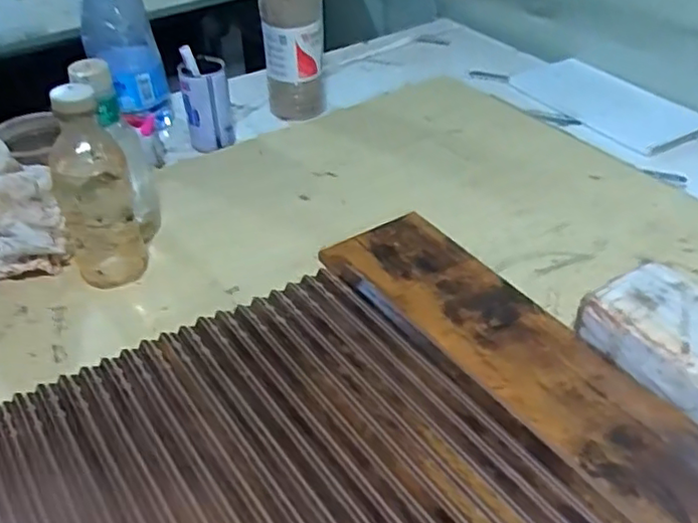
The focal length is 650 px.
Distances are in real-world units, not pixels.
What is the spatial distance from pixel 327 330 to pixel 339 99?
63.8cm

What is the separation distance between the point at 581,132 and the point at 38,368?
2.602ft

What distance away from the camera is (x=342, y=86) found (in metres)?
1.137

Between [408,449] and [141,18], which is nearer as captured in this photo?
[408,449]

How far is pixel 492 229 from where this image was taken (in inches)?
30.15

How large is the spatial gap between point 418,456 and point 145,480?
0.663 feet

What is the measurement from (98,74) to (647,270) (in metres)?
0.566

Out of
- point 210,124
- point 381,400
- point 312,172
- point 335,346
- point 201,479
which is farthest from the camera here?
point 210,124

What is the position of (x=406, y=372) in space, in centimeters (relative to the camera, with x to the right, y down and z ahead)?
(4.9, 9.4, 55.5)

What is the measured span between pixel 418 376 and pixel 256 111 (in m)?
0.666

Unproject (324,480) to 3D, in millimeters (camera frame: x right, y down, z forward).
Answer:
(-18, 159, 475)

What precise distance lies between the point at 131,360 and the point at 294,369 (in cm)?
14.4

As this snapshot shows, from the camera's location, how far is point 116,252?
69.5 cm

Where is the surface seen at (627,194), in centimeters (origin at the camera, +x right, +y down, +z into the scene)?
(36.3, -8.7, 85.5)

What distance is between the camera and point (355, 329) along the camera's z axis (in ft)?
1.968

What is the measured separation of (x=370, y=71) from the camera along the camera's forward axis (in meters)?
1.174

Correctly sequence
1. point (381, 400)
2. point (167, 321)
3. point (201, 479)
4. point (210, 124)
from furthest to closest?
point (210, 124) → point (167, 321) → point (381, 400) → point (201, 479)

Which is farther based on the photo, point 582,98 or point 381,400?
point 582,98

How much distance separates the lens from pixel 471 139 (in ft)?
3.028

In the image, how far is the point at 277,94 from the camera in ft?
3.373

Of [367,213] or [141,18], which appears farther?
[141,18]

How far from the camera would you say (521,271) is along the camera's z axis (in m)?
0.720

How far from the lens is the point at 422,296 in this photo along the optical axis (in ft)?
2.219
